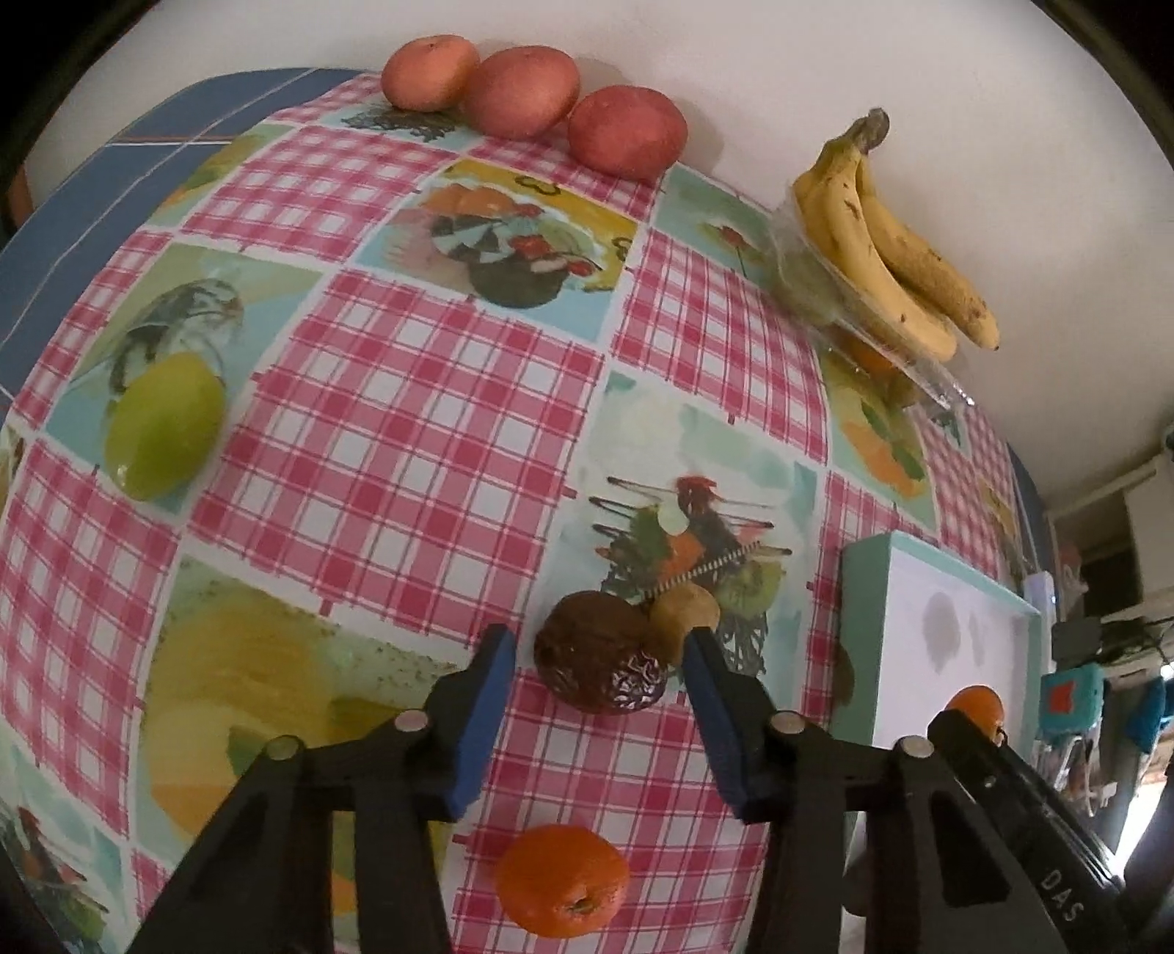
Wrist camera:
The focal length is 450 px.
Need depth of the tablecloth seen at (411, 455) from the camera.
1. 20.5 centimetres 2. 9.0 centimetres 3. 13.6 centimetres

3. 13.6 centimetres

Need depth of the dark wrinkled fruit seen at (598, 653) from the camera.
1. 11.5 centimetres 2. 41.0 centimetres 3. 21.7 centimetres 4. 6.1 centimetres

1. 11.5 centimetres

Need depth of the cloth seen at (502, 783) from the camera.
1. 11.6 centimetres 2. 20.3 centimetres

1. 11.6 centimetres

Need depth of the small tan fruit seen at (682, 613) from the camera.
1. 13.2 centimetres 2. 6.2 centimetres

1. 13.2 centimetres

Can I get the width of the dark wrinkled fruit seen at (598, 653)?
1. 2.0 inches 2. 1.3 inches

2. 1.3 inches

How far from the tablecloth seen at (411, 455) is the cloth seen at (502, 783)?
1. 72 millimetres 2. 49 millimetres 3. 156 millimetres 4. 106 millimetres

4. 106 millimetres

